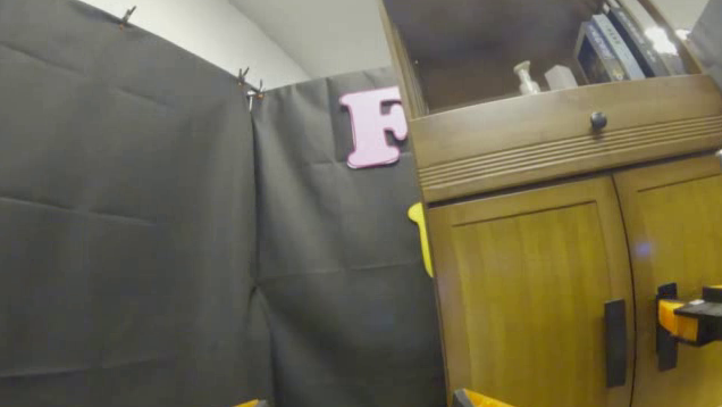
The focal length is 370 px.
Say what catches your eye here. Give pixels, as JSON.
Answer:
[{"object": "cabinet", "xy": [538, 293]}]

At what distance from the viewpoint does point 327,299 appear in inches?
33.55

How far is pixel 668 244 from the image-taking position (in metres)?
0.27

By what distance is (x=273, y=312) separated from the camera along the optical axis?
881mm

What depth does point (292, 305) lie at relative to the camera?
87.2 centimetres

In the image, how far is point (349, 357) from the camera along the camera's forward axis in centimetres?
81.8

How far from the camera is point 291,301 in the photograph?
87.5 cm

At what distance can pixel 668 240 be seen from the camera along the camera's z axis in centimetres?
27.4
